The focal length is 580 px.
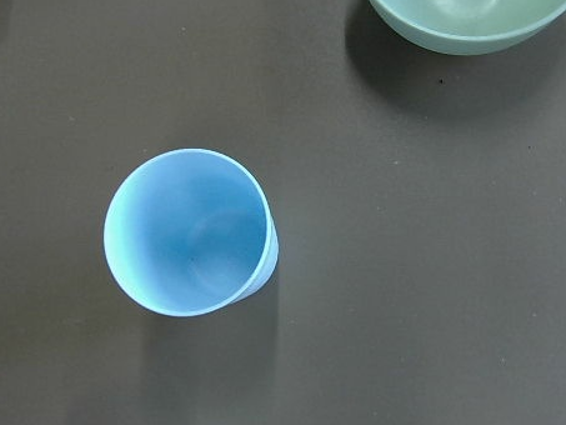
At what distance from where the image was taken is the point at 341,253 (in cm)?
33.7

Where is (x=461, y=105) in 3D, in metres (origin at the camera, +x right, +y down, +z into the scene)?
(0.108, -0.065, 0.342)

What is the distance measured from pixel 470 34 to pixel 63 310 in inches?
11.62

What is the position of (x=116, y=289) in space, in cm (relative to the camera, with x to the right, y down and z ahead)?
(-9.8, 4.6, 35.5)

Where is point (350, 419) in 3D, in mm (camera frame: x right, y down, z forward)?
(37, 113, 318)

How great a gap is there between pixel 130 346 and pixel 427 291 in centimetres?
17.5

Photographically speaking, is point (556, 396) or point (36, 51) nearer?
point (556, 396)

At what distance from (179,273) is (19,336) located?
107 millimetres

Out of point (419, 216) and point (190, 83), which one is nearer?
point (419, 216)

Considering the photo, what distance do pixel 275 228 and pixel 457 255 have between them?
0.346 feet

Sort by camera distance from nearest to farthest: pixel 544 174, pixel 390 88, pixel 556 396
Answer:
pixel 556 396, pixel 544 174, pixel 390 88

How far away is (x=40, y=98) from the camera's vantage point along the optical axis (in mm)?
388

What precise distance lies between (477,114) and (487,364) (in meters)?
0.14

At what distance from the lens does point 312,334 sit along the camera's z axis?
33.0cm

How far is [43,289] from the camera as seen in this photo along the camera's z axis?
0.36 metres

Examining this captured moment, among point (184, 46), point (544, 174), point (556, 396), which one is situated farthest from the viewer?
point (184, 46)

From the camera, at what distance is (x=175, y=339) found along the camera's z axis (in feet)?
1.13

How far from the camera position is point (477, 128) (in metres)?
0.34

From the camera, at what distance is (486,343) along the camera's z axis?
1.029 ft

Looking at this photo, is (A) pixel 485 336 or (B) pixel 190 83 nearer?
(A) pixel 485 336

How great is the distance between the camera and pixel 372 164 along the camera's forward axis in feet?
1.13

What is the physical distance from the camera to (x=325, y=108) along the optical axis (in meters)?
0.36

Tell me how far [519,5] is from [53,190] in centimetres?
30.6
